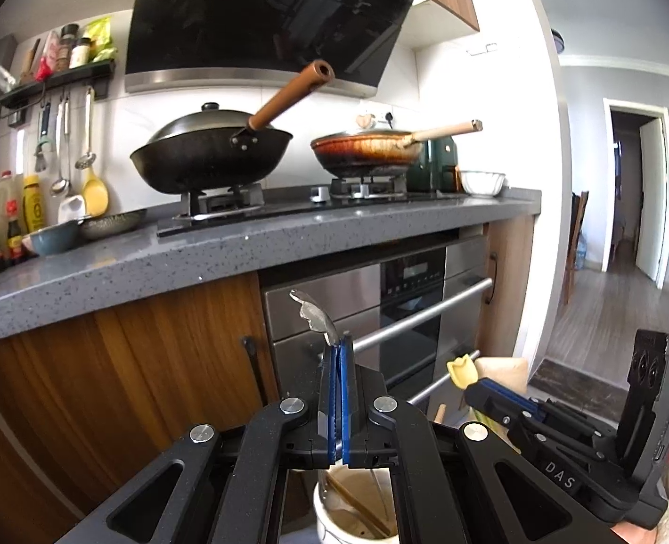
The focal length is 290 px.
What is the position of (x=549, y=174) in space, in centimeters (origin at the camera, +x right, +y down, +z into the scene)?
(77.5, -35.9, 79.7)

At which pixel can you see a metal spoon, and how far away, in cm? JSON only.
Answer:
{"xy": [314, 317], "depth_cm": 11.8}

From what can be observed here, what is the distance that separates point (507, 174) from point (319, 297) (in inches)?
38.24

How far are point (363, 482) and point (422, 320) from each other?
0.361m

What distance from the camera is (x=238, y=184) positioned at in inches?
21.20

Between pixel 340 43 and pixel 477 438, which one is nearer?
pixel 477 438

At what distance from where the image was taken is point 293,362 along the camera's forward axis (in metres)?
0.415

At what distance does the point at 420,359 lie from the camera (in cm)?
61.4

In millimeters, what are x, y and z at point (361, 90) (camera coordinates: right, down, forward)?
(100, -688, 942)

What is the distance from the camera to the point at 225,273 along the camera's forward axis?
304 millimetres

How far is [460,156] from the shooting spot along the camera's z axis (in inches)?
43.42

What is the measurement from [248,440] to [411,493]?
0.137ft

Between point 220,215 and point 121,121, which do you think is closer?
point 220,215

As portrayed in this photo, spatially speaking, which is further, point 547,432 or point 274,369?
point 274,369

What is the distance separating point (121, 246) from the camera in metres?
0.335

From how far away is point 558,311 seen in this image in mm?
1604

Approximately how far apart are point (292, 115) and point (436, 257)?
70.0cm

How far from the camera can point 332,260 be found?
459 mm
